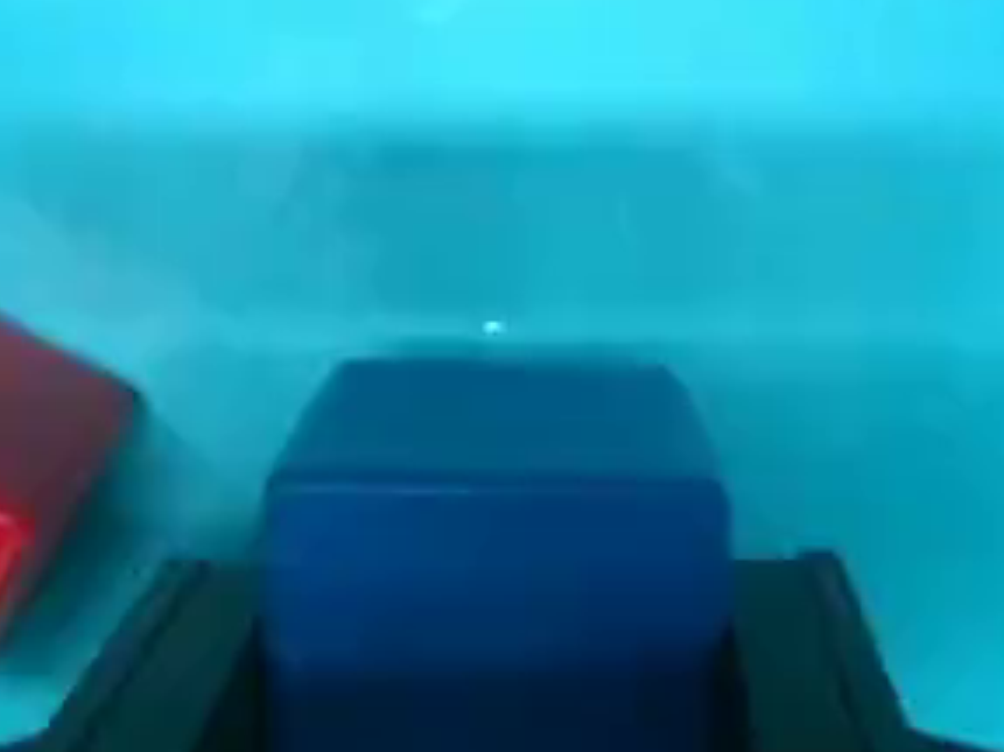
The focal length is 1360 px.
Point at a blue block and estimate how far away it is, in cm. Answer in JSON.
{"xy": [491, 533], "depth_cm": 12.7}
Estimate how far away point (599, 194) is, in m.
0.216
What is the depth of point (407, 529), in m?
0.127
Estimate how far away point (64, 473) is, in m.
0.187
